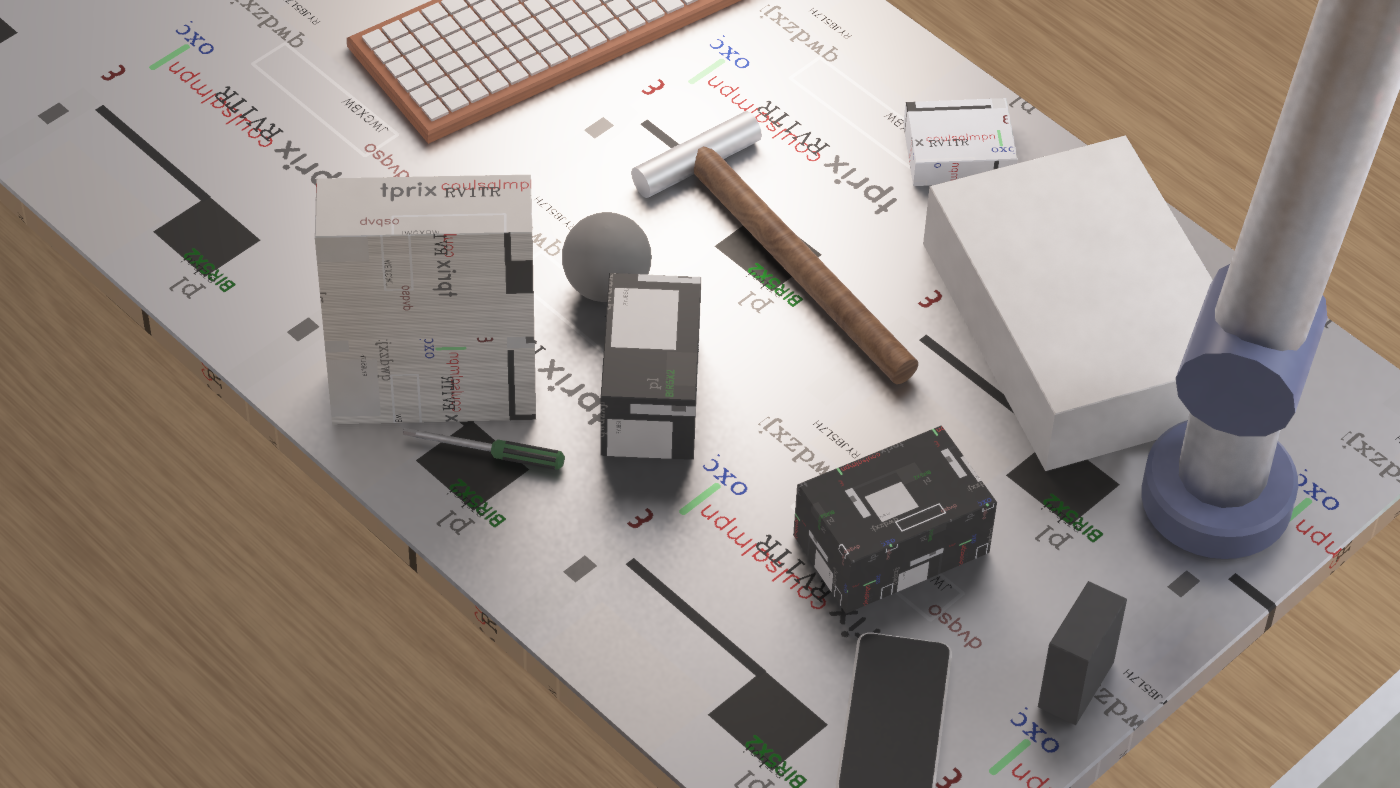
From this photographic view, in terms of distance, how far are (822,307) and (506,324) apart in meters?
0.282

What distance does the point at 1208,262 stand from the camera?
272.1 centimetres

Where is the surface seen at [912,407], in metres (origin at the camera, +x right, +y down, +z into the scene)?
(0.162, 0.010, 2.621)

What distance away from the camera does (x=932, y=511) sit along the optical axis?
2480mm

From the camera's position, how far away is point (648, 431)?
2.558 m

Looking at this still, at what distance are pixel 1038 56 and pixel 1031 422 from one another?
1.396 meters

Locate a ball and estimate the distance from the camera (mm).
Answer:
[604, 252], 2627 mm

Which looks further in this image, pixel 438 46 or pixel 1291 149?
pixel 438 46

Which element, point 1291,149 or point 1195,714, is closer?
point 1291,149

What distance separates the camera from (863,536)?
246.4 cm

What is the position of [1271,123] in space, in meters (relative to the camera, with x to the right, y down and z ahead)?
(0.640, -0.303, 3.858)

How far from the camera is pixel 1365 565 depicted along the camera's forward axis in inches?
136.80

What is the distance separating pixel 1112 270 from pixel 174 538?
1211mm

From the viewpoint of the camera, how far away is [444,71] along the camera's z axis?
9.225 feet

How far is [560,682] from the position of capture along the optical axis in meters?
2.460

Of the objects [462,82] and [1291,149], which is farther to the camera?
[462,82]

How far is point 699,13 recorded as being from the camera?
2868mm

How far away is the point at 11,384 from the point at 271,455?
0.290 metres
